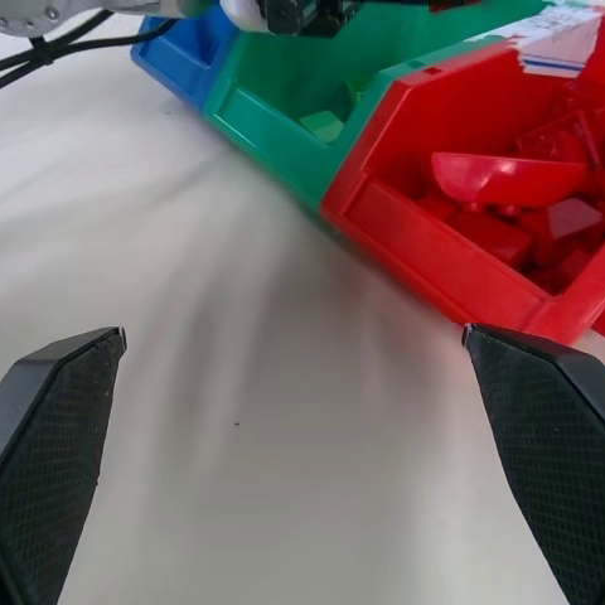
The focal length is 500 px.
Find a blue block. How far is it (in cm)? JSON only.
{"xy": [185, 57], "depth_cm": 32.0}
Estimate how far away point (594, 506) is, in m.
0.064
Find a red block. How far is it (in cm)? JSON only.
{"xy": [499, 238], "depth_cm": 21.0}
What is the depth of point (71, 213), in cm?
29.6
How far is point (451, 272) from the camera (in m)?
0.195
